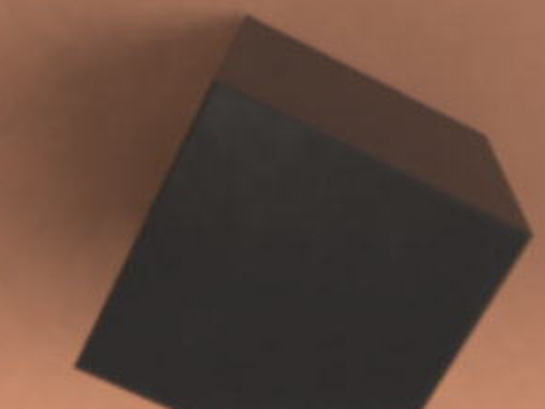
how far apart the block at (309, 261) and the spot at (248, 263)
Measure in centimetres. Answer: Approximately 0.9 centimeters.
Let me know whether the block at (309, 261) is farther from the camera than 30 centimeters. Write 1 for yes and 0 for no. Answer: 0
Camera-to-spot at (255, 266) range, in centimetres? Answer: Approximately 13.9 centimeters.
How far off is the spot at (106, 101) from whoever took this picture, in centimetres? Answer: Approximately 18.2 centimeters.
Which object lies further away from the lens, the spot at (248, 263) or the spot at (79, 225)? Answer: The spot at (79, 225).
